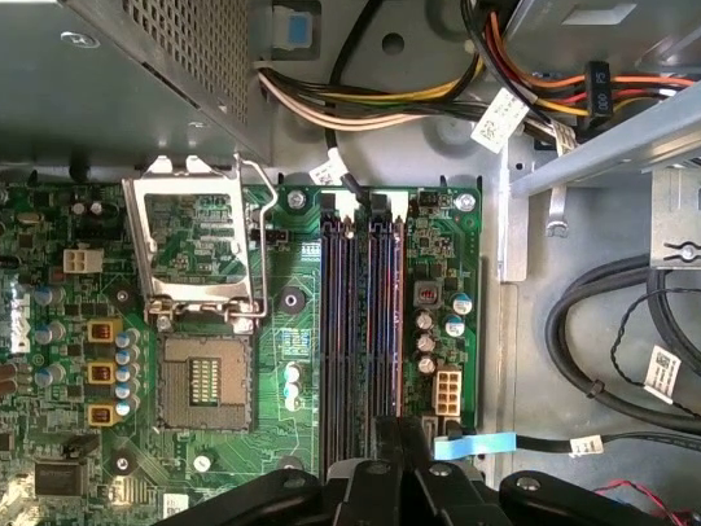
Question: Which object, the green motherboard located at (25, 281) or the spot at (110, 57), has more distance to the camera?
Answer: The green motherboard located at (25, 281)

Question: What distance is the spot at (250, 137) from the camera at?
Answer: 7.7 inches

Question: How far back from the lens is the open CPU socket located at (202, 384)?
Answer: 8.8 inches

Question: What is the distance between the camera and the spot at (271, 346)?
Answer: 8.8 inches

